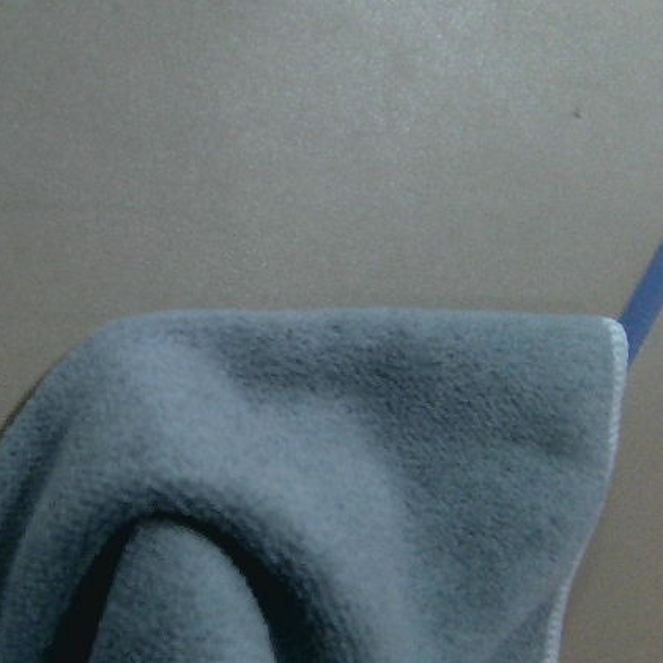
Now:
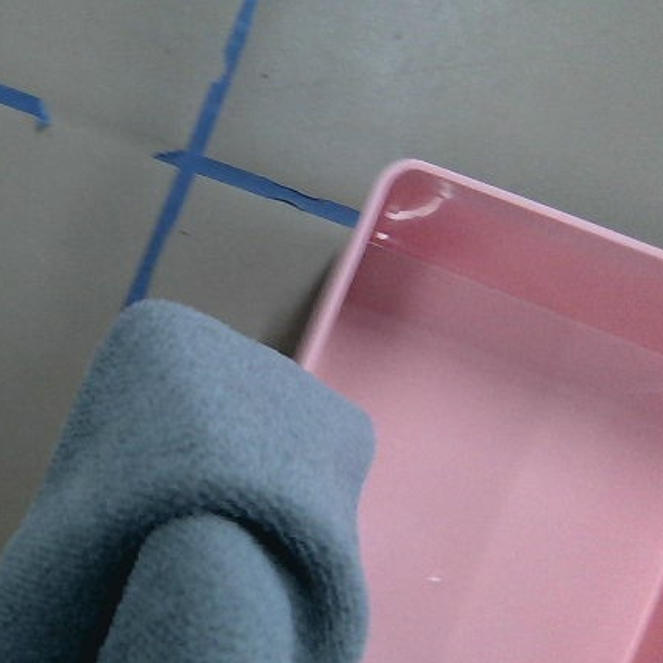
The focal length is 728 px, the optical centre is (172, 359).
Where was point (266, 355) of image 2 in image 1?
moved
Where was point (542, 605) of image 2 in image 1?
out of view
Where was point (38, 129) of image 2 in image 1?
out of view
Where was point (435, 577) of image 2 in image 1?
out of view
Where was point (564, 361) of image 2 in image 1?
out of view
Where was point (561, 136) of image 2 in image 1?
out of view
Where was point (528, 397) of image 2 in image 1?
out of view
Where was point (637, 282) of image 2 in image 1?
out of view
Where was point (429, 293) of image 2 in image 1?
out of view
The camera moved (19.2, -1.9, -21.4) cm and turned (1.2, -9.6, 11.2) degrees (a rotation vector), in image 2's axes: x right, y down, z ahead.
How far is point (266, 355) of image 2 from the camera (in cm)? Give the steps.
Same point in image 1: it moved, so can't triangulate
Depth ≈ 17.4 cm
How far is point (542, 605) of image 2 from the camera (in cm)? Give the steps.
Same point in image 1: out of view, so can't triangulate
Depth ≈ 38.2 cm
